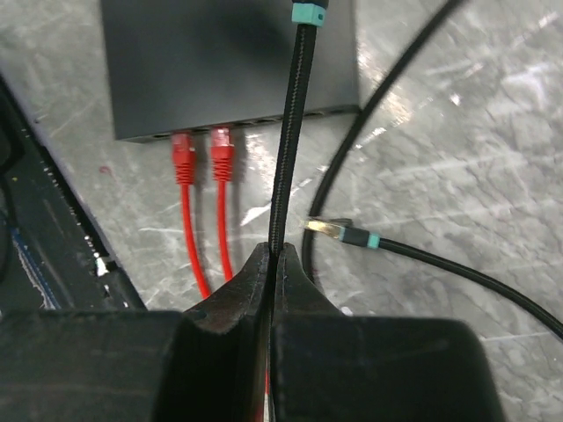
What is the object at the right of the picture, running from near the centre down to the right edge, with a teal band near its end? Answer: A black cable with a metal-tipped plug
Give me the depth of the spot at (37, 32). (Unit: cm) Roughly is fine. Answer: 27 cm.
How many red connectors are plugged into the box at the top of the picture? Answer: There are two red connectors plugged into the box.
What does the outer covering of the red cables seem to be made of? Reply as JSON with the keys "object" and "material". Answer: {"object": "red cables", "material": "plastic"}
